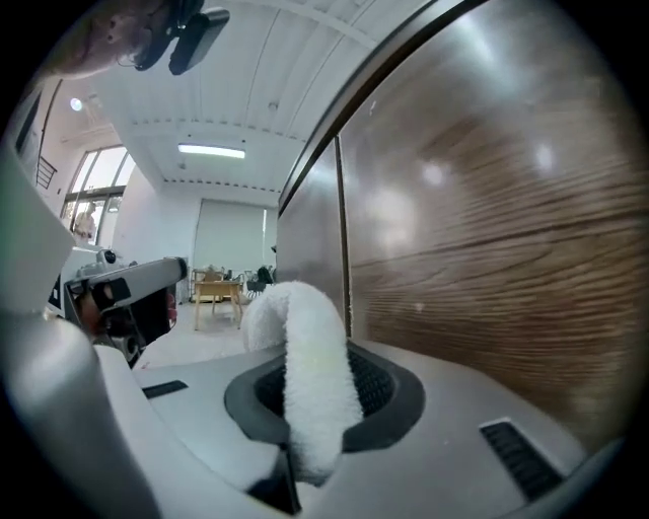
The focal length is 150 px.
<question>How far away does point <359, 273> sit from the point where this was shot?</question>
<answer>15.6 cm</answer>
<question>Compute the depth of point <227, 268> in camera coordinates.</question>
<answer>362.8 cm</answer>
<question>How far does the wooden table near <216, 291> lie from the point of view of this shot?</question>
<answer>127.0 cm</answer>
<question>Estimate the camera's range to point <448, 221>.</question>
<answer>8.0 cm</answer>
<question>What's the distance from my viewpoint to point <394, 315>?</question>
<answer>11.8 cm</answer>
